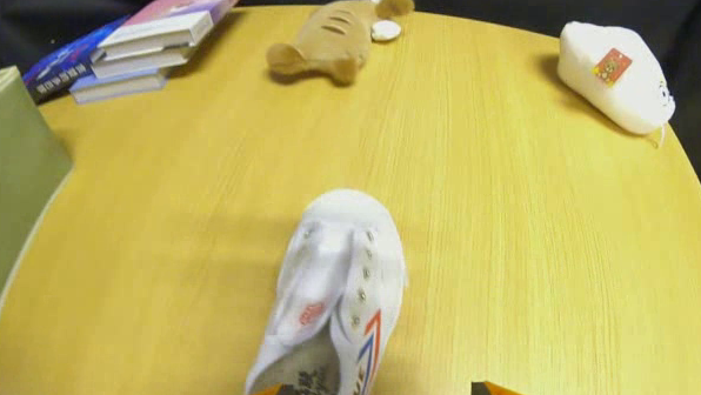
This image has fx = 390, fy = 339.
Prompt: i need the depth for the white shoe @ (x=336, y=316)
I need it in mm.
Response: Approximately 213 mm.

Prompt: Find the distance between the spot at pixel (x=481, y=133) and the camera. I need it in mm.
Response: Approximately 408 mm.

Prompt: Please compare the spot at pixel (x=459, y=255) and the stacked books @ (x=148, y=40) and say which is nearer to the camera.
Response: The spot at pixel (x=459, y=255).

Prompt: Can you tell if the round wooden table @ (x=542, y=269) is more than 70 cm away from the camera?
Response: No.

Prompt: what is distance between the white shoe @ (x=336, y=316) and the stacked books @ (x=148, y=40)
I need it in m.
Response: Approximately 0.473 m.

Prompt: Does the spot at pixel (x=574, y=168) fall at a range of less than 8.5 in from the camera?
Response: No.

